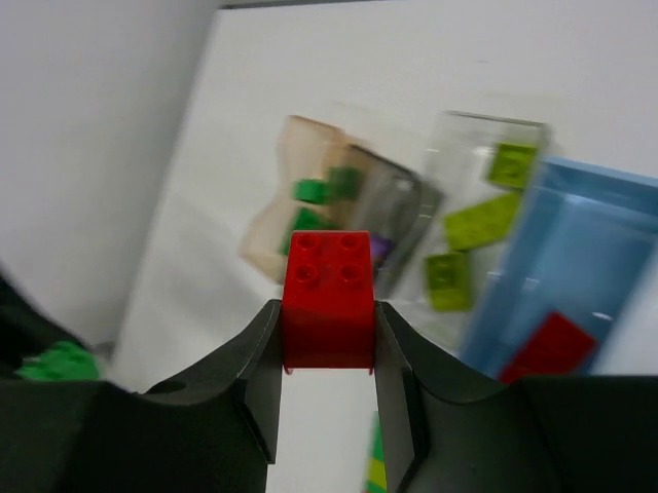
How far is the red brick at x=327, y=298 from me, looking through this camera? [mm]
138
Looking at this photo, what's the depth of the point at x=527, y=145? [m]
0.302
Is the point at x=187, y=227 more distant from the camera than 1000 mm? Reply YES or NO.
NO
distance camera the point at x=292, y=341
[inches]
5.3
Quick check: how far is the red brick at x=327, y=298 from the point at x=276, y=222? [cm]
32.8
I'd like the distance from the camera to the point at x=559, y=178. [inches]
10.2
